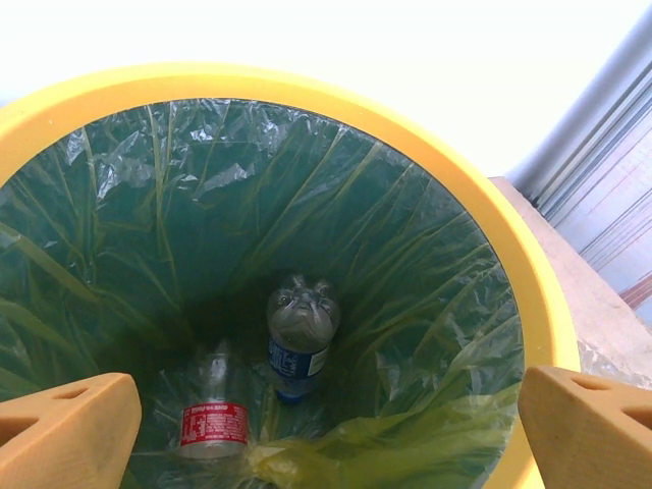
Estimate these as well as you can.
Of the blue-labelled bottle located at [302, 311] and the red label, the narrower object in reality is the red label.
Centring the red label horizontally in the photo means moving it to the right.
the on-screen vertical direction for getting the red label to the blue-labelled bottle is up
